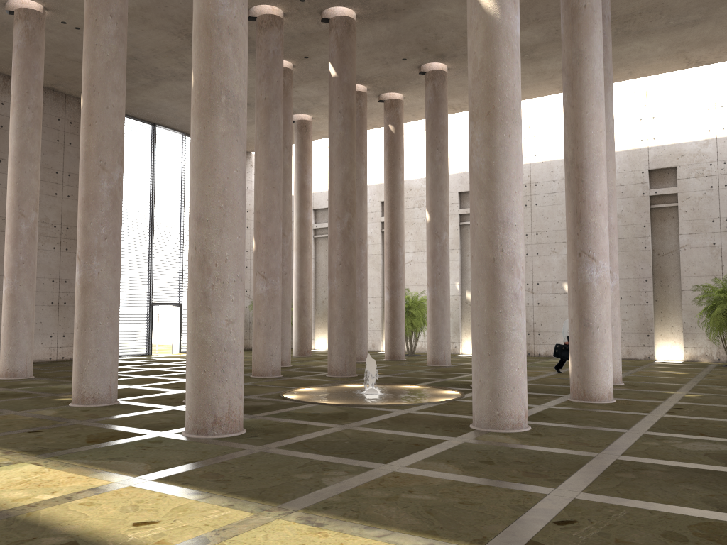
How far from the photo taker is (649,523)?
494 centimetres

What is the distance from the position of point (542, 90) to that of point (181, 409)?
19.4m

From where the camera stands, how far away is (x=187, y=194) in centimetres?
3035

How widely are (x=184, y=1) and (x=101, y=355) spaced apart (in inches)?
431

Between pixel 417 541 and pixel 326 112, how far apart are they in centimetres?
2441

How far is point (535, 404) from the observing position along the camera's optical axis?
38.5 feet

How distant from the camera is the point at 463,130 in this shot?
2878 centimetres

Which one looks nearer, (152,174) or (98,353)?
(98,353)

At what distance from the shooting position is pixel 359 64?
868 inches

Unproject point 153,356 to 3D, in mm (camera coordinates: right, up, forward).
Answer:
(-8958, -3592, 26882)

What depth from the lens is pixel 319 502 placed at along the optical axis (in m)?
5.51

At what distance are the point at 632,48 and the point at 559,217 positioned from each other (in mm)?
7465

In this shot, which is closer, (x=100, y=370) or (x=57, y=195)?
(x=100, y=370)

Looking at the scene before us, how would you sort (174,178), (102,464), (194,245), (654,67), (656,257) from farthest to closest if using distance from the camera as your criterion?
1. (174,178)
2. (656,257)
3. (654,67)
4. (194,245)
5. (102,464)

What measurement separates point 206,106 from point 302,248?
60.0ft

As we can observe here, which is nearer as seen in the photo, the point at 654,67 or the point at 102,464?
the point at 102,464

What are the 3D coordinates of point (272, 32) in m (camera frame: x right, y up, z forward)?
(-2.58, 6.86, 17.97)

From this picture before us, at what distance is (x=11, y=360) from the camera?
1689 cm

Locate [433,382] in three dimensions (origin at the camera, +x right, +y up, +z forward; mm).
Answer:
(1771, -2778, 15944)

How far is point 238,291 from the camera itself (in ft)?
29.1

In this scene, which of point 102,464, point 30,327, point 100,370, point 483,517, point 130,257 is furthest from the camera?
point 130,257

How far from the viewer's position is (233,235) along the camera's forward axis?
8859 millimetres

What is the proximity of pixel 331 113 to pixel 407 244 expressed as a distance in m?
12.8
